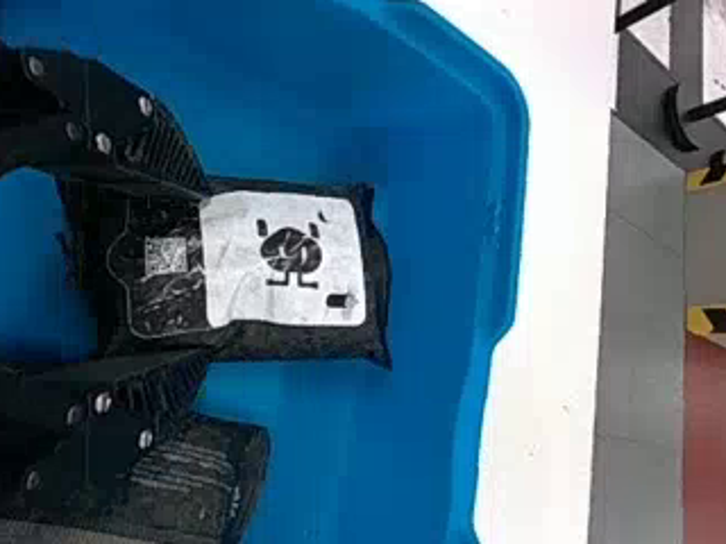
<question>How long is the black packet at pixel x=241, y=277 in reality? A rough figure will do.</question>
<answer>13 centimetres</answer>
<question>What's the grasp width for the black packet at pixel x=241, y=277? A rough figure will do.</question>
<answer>7 centimetres</answer>
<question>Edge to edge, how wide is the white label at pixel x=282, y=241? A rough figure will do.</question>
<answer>7 centimetres</answer>
